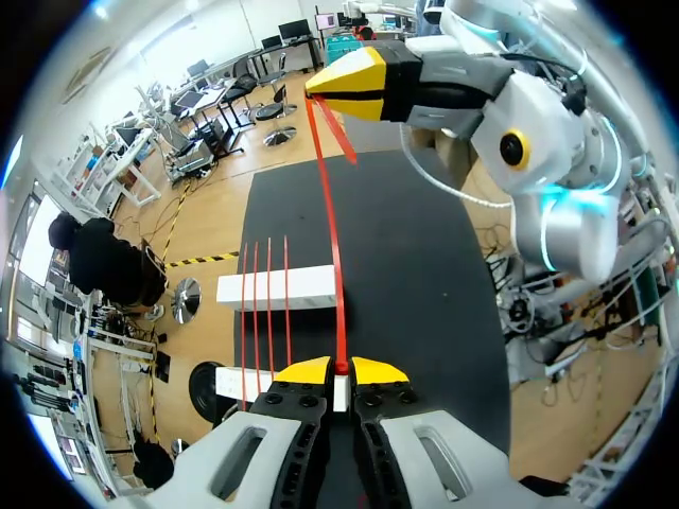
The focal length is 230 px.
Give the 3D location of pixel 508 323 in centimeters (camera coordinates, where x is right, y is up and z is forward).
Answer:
(95.0, -35.7, 101.4)

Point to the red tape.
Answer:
[332, 245]

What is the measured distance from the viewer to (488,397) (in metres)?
0.39

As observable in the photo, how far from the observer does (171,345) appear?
4.304 ft

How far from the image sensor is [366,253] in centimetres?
57.7

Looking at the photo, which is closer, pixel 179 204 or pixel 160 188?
pixel 179 204

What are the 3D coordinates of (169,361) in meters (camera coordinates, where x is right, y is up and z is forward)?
(-1.403, -0.790, 1.256)

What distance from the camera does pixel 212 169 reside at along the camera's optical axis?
2.10m

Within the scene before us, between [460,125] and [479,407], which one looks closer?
[460,125]

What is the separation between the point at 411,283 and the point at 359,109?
0.46m

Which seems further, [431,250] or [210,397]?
[210,397]

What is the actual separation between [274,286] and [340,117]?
94.83 inches

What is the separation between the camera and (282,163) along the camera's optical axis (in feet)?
6.33

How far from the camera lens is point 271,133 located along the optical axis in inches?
85.20

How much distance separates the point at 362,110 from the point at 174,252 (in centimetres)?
223.8

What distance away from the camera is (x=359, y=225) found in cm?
61.6

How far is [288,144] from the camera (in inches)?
80.98

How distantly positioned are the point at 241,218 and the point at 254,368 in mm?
1511
